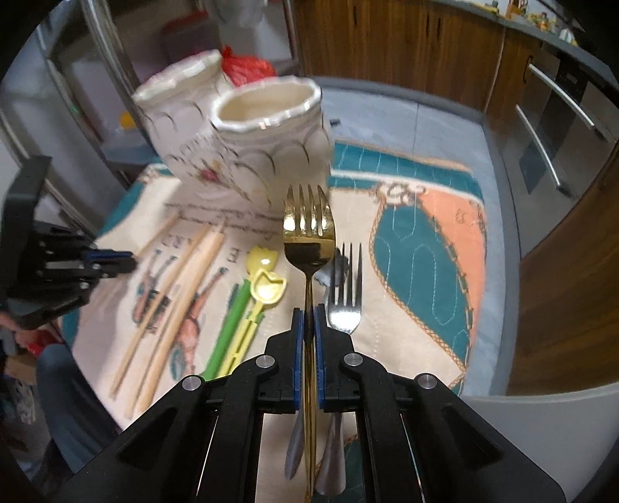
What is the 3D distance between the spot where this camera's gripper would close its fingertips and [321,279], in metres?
0.052

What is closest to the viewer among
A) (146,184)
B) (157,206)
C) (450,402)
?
(450,402)

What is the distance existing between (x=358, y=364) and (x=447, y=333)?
11.0 cm

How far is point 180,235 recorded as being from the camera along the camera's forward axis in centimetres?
21.3

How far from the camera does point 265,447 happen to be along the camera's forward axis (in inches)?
4.77

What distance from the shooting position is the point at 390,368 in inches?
5.51

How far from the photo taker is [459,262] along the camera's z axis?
16.8 centimetres

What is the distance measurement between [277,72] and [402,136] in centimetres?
76.5

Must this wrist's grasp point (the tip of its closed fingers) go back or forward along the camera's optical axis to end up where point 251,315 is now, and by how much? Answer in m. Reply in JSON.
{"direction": "forward", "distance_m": 0.033}

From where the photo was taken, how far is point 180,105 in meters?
0.132

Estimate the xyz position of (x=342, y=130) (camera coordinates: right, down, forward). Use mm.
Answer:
(165, -629, 1079)

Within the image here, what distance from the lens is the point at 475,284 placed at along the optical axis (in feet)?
0.517

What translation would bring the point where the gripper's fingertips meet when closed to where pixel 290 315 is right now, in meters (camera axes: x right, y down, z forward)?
(-0.015, 0.006, 0.038)

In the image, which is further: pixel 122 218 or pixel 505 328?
pixel 505 328

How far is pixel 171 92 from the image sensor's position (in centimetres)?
12.0

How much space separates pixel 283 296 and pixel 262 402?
11.3 centimetres

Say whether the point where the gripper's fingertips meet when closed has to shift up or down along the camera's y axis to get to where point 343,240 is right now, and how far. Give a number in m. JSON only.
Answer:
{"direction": "up", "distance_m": 0.049}

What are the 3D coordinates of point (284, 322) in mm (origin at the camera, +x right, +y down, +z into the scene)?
(-18, 48, 164)

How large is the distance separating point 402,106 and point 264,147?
1449 millimetres

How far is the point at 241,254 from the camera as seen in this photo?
0.195 metres

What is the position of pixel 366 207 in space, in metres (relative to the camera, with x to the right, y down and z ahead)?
(0.050, -0.043, 0.204)

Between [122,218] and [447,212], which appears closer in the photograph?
[447,212]

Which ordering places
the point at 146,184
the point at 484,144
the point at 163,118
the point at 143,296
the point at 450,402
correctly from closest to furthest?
the point at 450,402
the point at 163,118
the point at 143,296
the point at 146,184
the point at 484,144

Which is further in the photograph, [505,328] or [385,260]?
[505,328]

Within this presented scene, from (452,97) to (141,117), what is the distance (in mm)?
1557

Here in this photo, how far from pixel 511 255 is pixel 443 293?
0.767m

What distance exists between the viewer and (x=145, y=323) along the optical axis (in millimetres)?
172
